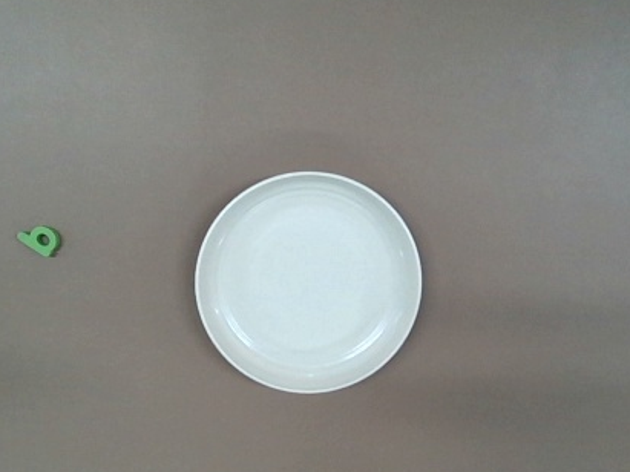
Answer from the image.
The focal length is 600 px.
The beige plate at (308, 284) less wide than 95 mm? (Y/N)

N.

